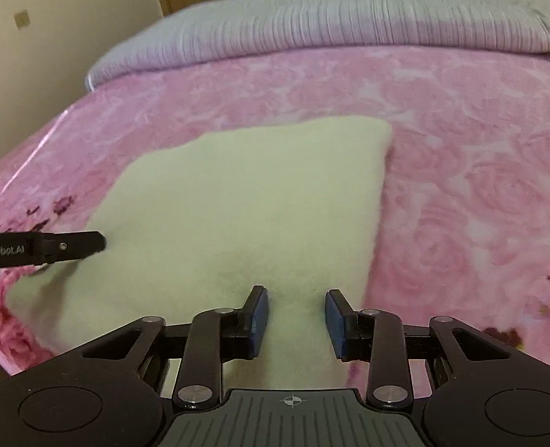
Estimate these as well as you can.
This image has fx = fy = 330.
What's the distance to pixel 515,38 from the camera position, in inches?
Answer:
about 20.0in
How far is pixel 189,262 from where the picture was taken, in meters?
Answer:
about 0.180m
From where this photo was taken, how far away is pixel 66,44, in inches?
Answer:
about 54.9in
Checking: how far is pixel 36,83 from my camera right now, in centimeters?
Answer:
about 129.6cm
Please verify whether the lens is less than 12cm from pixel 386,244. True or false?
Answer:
false
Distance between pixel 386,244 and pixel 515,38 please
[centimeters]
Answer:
about 67.6cm
